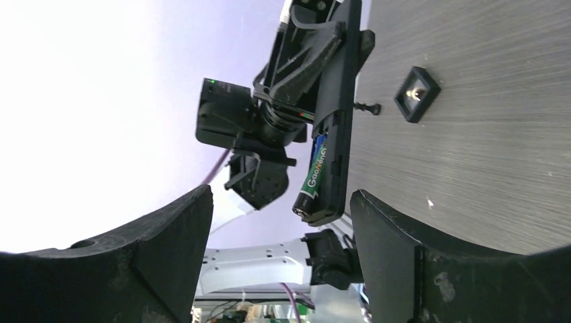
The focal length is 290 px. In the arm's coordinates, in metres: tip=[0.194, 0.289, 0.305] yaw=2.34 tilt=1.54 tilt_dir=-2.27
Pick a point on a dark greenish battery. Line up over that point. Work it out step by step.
Dark greenish battery: pixel (304, 205)
Going straight down, the gripper lands at: (308, 198)
Error right in the image ~ 0.000 m
Error up in the image ~ -0.004 m
Image right, in the arm's axes = (cos(yaw), sin(yaw)) = (cos(2.34), sin(2.34)) = (-0.696, 0.718)
Image up, in the arm's axes = (-sin(yaw), cos(yaw)) = (-0.718, -0.696)
Move = error right * image right + error up * image up = 0.000 * (-0.696, 0.718) + (-0.004) * (-0.718, -0.696) = (0.003, 0.003) m
New position = tip + move = (0.194, 0.289) + (0.003, 0.003) = (0.197, 0.292) m
Length of the move = sqrt(0.003**2 + 0.003**2) = 0.004 m
Lined up before the move (within 0.02 m)? 0.004 < 0.02, so yes
